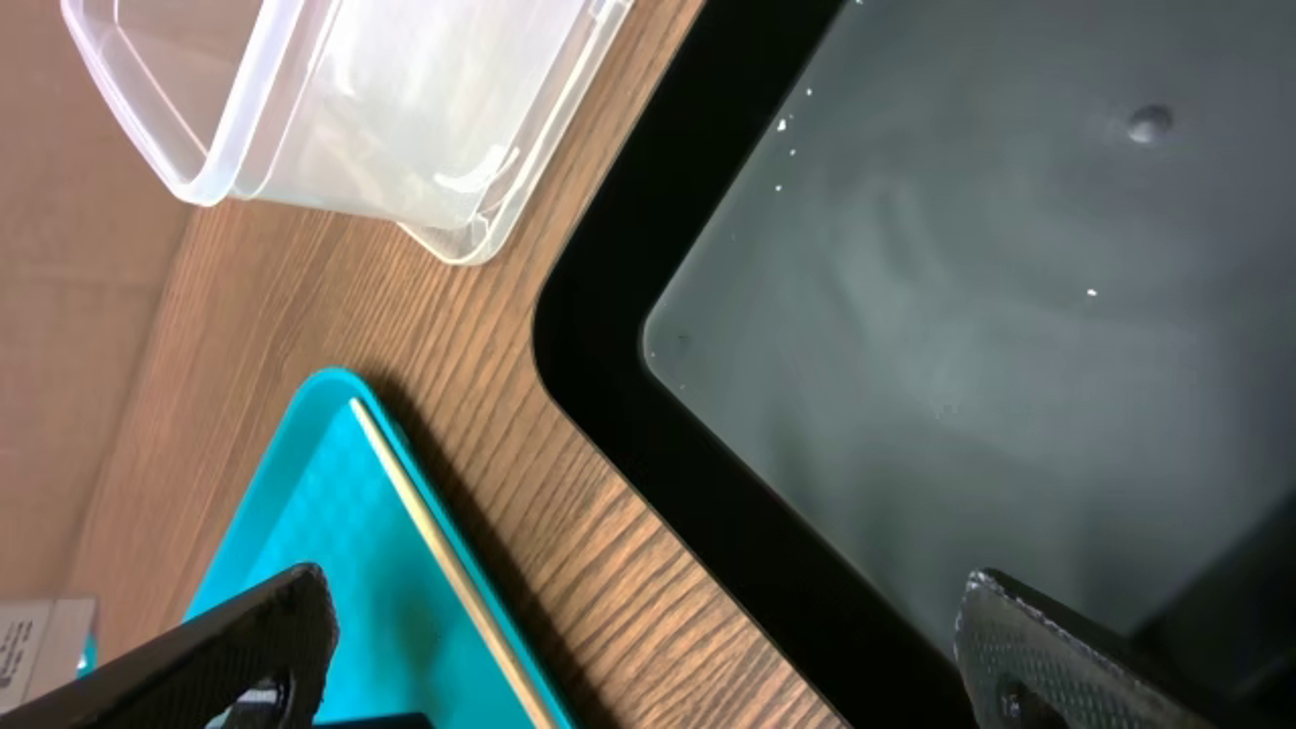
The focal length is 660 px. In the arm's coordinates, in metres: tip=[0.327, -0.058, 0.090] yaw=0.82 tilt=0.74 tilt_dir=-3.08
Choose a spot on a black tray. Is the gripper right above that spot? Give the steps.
Black tray: at (875, 669)
Spot straight below the gripper: (848, 508)
Error right in the image ≈ 0.012 m
Error up in the image ≈ -0.034 m
Image right, in the arm's axes = (cos(yaw), sin(yaw)) = (cos(0.82), sin(0.82)) = (0.682, 0.731)
Image up, in the arm's axes = (-sin(yaw), cos(yaw)) = (-0.731, 0.682)
Move = error right × image right + error up × image up = 0.012 × (0.682, 0.731) + (-0.034) × (-0.731, 0.682) = (0.033, -0.014) m
Target = tip + move = (0.327, -0.058) + (0.033, -0.014) = (0.360, -0.072) m
Distance to move = √(0.033² + (-0.014)²) = 0.036 m
Lined up (within 0.02 m)? 0.036 ≥ 0.02, so no
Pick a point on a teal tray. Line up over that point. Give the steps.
Teal tray: at (320, 515)
Spot straight below the gripper: (848, 508)
Error right in the image ≈ -0.261 m
Error up in the image ≈ -0.030 m
Image right, in the arm's axes = (cos(yaw), sin(yaw)) = (cos(0.82), sin(0.82)) = (0.682, 0.731)
Image up, in the arm's axes = (-sin(yaw), cos(yaw)) = (-0.731, 0.682)
Move = error right × image right + error up × image up = -0.261 × (0.682, 0.731) + (-0.030) × (-0.731, 0.682) = (-0.156, -0.211) m
Target = tip + move = (0.327, -0.058) + (-0.156, -0.211) = (0.171, -0.269) m
Distance to move = √((-0.156)² + (-0.211)²) = 0.262 m
Lined up before the move (within 0.02 m)? 0.262 ≥ 0.02, so no
